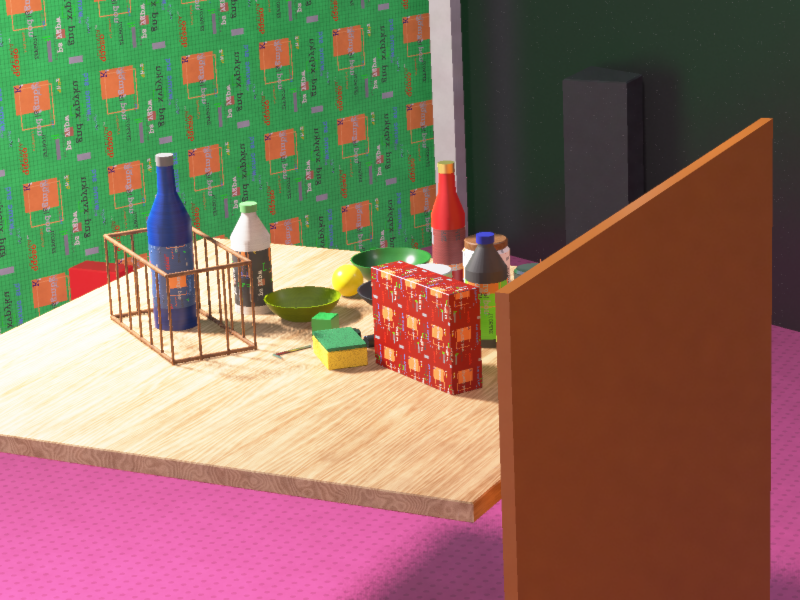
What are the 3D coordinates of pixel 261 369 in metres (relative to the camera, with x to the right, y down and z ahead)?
(-0.224, 0.112, 3.598)

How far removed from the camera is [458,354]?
342.2cm

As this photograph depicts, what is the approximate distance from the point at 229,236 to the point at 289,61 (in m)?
0.567

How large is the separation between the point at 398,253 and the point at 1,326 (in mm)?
2518

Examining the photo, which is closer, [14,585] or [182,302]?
[182,302]

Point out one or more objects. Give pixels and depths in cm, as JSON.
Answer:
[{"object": "bottle", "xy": [258, 250], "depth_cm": 386.3}, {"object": "block", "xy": [325, 321], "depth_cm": 373.1}]

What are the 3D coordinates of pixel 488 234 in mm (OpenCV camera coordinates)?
(144, -107, 3634)

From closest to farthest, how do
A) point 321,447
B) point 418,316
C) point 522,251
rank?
1. point 321,447
2. point 418,316
3. point 522,251

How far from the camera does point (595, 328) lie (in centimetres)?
316.9

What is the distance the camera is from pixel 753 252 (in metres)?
3.804

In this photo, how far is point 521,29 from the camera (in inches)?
272.38

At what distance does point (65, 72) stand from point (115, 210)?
1.470ft

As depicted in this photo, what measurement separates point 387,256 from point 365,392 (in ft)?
2.249

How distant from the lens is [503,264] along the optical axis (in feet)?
11.935

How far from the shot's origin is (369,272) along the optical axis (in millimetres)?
3995

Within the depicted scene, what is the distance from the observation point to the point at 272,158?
6.858 m

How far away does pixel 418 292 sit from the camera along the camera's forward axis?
3455 mm

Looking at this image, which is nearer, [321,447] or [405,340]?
[321,447]
